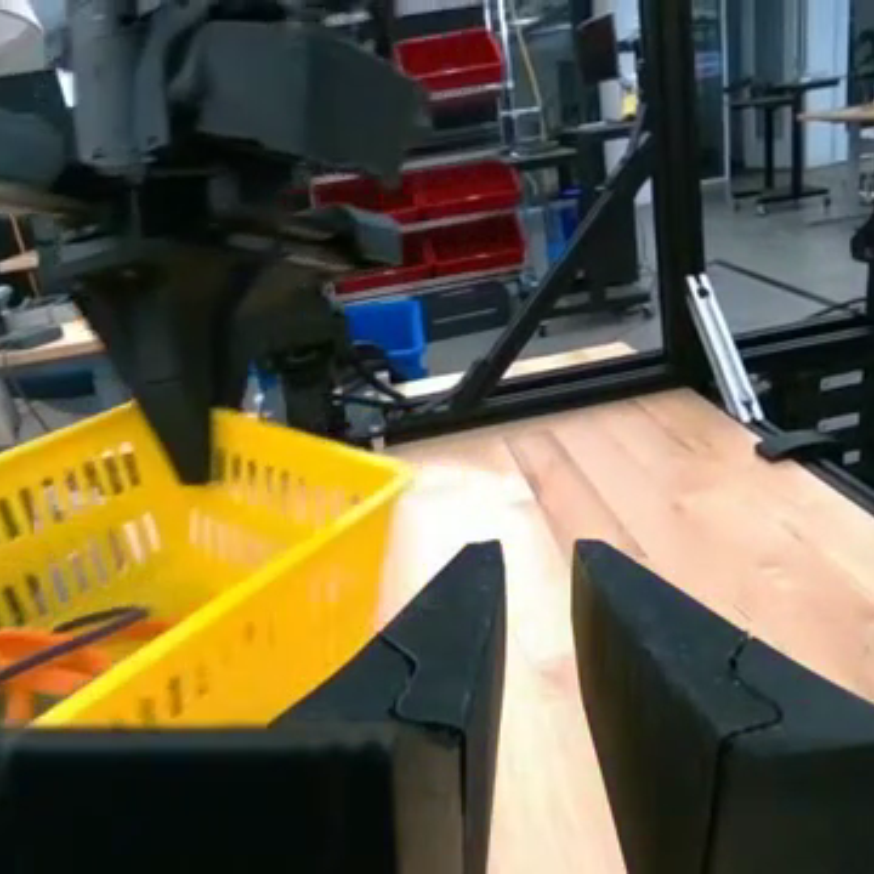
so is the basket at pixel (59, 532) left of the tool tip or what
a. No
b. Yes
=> b
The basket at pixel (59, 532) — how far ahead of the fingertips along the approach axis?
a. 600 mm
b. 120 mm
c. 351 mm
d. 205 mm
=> b
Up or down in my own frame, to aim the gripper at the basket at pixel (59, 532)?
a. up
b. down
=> b
